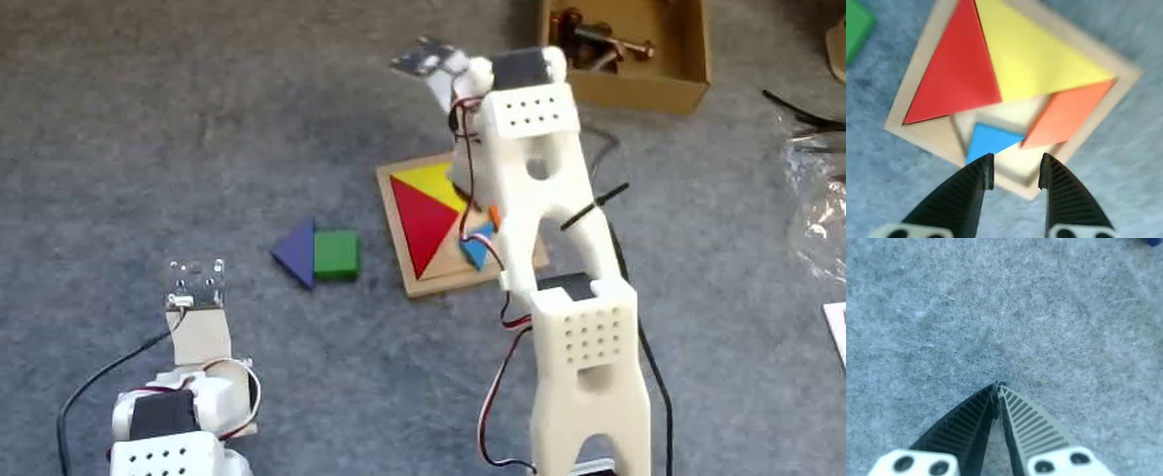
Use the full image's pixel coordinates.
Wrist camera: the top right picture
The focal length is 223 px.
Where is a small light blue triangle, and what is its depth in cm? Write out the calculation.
Position in the image: (990, 141)
Edge pixels: (986, 124), (996, 154)
Size in pixels = sqrt((996 - 986)^2 + (154 - 124)^2) = 32 px
Real size ≈ 2.3 cm
Distance = focal length * real size / size in pixels = 223 * 2.3 / 32 = 16.0 cm
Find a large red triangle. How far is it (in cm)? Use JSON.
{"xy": [957, 74], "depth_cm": 13.6}
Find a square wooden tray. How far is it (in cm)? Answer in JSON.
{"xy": [913, 82], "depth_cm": 14.0}
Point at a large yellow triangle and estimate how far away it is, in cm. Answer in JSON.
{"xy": [1034, 59], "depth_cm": 13.0}
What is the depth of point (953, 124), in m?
0.15
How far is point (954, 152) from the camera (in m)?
0.16
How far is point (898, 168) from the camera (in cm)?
17.9
